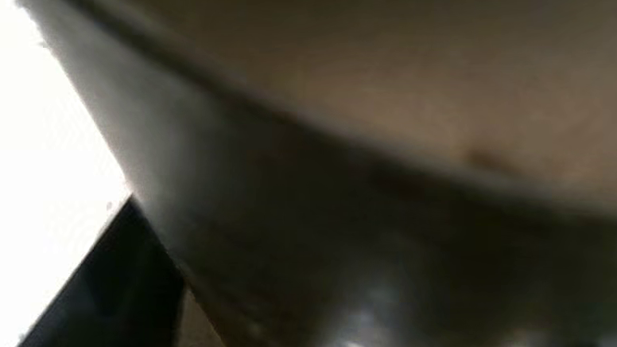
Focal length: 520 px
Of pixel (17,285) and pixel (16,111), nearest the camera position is pixel (17,285).
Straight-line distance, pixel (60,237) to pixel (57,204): 10 millimeters.
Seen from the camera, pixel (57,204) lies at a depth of 134 millimeters.
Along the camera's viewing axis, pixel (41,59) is 158 millimeters out.
